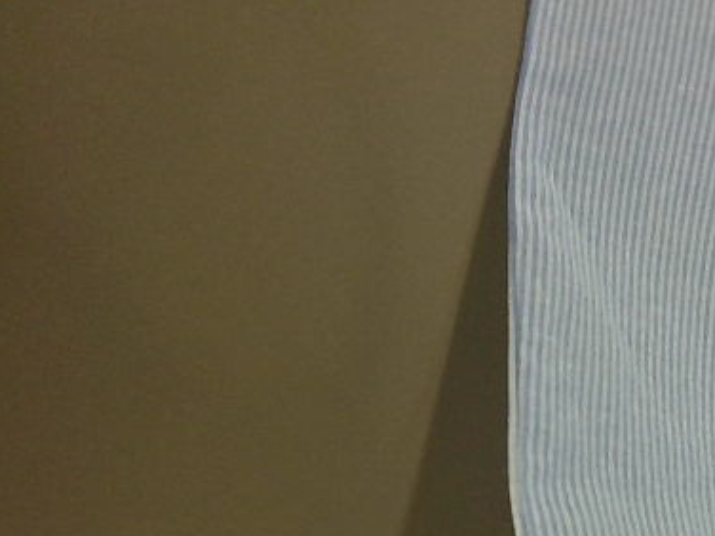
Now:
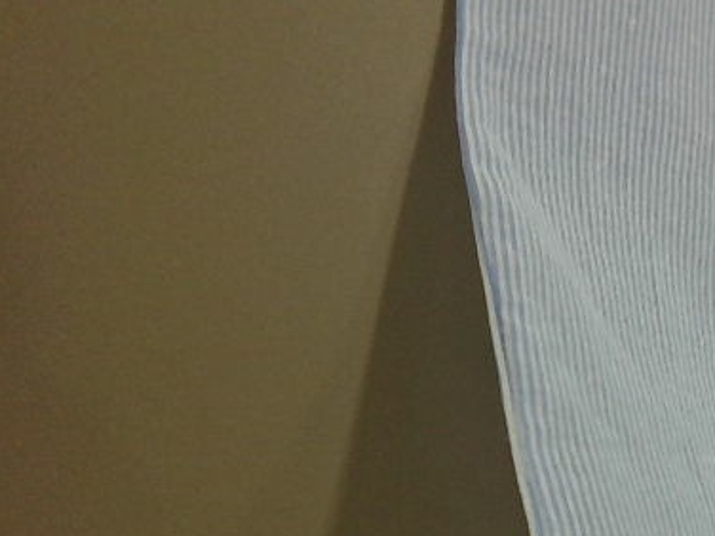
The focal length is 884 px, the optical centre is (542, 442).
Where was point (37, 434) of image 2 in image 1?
[103, 418]
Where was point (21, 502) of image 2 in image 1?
[86, 478]
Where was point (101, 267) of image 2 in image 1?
[168, 271]
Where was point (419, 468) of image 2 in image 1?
[454, 478]
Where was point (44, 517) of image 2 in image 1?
[105, 493]
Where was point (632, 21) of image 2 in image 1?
out of view
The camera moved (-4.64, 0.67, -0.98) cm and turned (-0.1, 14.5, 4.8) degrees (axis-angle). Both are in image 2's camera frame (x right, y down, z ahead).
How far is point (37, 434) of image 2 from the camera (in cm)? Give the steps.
Match in image 1: (103, 418)
Lens distortion: small
Corrected for the turn = (103, 418) rotated by (0.1, -14.5, -4.8) degrees = (-224, 466)
Shift in x = -224 - 37 = -261 px
Pixels from centre = -224 - 542 = -766 px
Depth = (focal length × move right - pixels from centre × move ahead) / shift = (884 × (-4.64) - (-766) × (-0.98)) / (-261) = (-4101.76 - 750.68) / (-261) = -4852.44 / (-261) = 18.6 cm
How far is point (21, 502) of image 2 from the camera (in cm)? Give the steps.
Match in image 1: (86, 478)
Lens distortion: small
Corrected for the turn = (86, 478) rotated by (0.1, -14.5, -4.8) degrees = (-242, 539)
Shift in x = -242 - 21 = -263 px
Pixels from centre = -242 - 542 = -784 px
Depth = (focal length × move right - pixels from centre × move ahead) / shift = (884 × (-4.64) - (-784) × (-0.98)) / (-263) = (-4101.76 - 768.32) / (-263) = -4870.08 / (-263) = 18.5 cm
